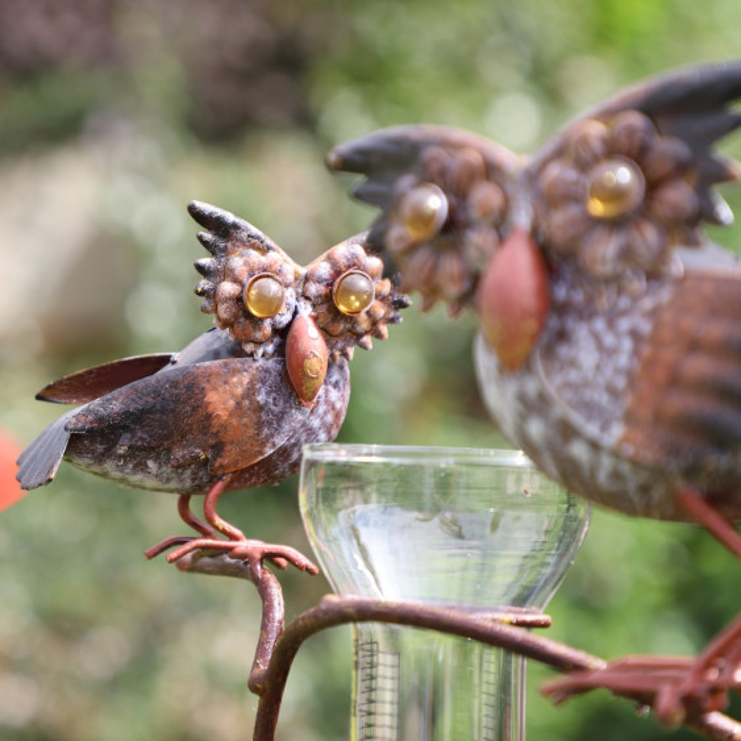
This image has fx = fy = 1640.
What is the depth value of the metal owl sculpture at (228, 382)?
28.2 cm
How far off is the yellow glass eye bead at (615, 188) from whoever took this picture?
21.8 cm
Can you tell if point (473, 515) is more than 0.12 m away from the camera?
yes
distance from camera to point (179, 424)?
28.1 cm
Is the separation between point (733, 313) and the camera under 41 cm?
yes
